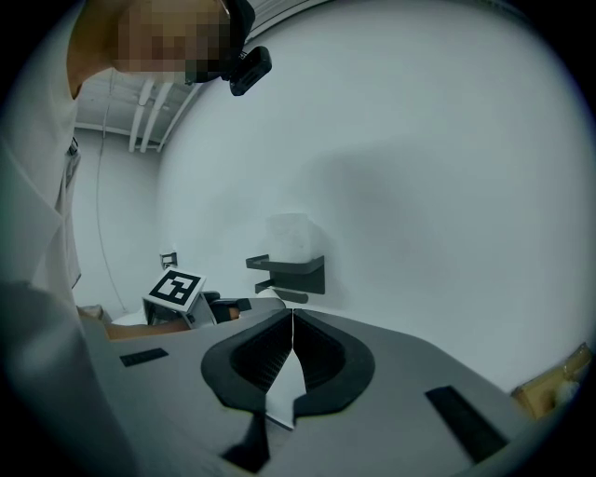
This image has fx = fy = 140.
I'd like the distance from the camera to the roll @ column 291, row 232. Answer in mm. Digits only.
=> 271
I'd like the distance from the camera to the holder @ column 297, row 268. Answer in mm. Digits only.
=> 252
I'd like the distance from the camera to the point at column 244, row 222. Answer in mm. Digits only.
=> 445
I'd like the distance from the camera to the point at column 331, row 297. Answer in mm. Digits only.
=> 316
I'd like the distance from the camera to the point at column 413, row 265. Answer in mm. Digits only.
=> 228
